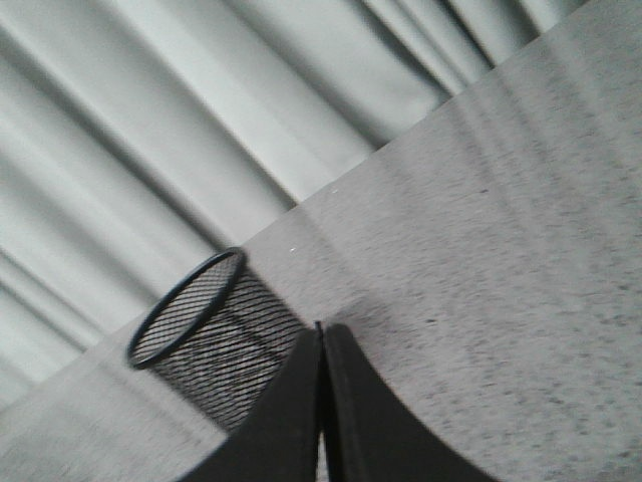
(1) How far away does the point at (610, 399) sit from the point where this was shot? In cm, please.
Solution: Around 17.6 cm.
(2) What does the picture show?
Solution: A tilted view of a black mesh container on a speckled grey surface in front of a pale curtain, with a dark pointed gripper at the bottom edge.
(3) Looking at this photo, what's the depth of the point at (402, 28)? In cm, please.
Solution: Somewhere near 56.8 cm.
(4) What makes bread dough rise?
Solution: Yeast
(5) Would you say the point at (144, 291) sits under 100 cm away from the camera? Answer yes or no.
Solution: yes
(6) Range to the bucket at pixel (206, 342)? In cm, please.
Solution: 24.1 cm or so.
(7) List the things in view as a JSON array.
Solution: ["black mesh container", "speckled grey surface", "pale curtain", "dark gripper"]
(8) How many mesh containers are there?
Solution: Just one
